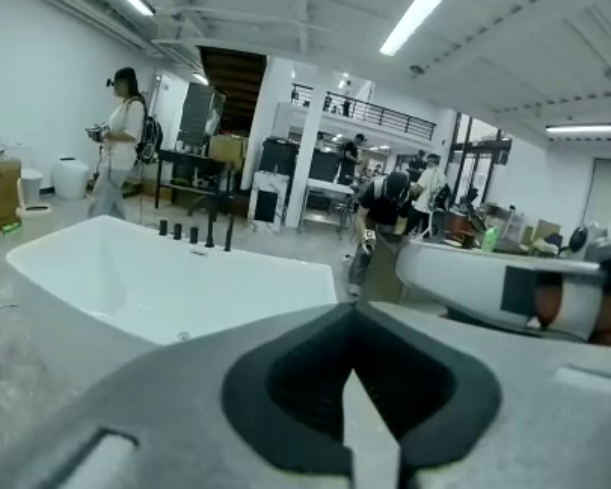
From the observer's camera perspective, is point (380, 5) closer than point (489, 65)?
Yes

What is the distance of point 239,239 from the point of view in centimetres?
297.4

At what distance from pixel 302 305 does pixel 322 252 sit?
5.732 feet

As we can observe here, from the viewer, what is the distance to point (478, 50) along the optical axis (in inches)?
55.30

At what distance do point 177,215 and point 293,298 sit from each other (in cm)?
270.8

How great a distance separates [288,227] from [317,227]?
1.793 ft

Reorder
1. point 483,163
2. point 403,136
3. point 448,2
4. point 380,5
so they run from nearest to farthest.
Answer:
point 448,2
point 380,5
point 483,163
point 403,136

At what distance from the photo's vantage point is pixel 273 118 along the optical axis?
451.0 cm

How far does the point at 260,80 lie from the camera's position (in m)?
3.790

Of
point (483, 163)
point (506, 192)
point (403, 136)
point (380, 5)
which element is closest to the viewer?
point (380, 5)

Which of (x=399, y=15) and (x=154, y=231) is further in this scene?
(x=399, y=15)

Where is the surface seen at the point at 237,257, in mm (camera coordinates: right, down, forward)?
(-379, 76, 1311)

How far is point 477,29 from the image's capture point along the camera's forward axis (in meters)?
1.254

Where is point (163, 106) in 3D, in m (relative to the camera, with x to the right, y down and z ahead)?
(-3.548, -3.061, 4.580)

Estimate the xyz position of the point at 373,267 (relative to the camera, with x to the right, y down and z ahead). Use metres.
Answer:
(0.473, 0.176, 1.590)

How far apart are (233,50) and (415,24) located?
3.420 m

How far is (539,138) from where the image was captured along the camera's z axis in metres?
3.172

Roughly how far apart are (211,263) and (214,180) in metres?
3.124

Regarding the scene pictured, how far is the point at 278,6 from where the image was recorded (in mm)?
1905

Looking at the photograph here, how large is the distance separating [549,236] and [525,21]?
4.771 m

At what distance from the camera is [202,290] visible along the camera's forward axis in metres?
1.356

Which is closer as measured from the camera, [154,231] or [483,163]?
[154,231]

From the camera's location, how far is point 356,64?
9.466ft
